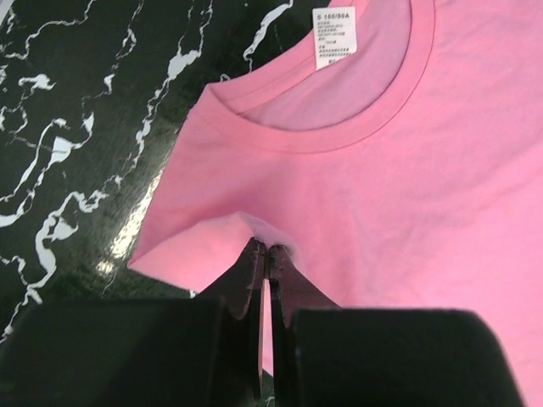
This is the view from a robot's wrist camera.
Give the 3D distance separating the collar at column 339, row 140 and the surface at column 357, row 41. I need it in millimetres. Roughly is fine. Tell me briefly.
Looks like 72 mm.
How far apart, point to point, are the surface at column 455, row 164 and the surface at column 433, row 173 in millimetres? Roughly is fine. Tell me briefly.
Somewhere around 19 mm.
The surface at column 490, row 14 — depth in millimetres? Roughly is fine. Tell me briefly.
I'd estimate 245 mm.
